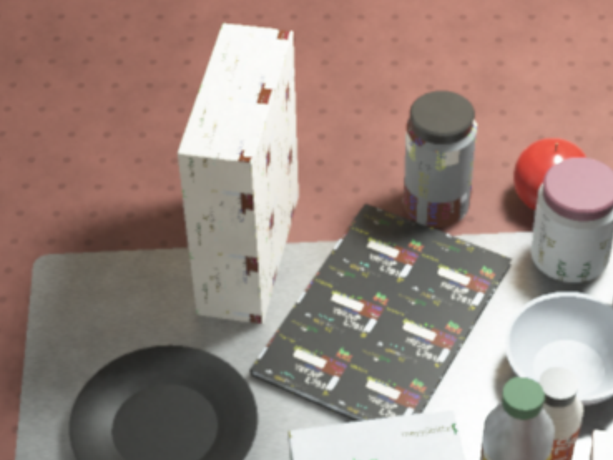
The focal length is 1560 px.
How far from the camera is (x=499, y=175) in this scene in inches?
59.64

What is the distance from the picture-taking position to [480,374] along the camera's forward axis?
4.455 ft

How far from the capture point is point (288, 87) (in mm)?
1362

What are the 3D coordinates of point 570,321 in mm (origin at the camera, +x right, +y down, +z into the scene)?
(230, 80, 1376)

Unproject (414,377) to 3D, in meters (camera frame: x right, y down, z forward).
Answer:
(0.092, 0.127, 1.345)

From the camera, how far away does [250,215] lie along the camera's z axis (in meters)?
1.290

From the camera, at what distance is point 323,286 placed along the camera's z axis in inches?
55.68

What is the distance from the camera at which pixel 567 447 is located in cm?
124.5

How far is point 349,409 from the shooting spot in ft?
4.345

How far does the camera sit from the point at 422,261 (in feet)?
4.696

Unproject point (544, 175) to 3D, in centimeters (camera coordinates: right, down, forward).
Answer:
(21.5, -4.9, 143.5)

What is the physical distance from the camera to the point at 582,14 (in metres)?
1.665
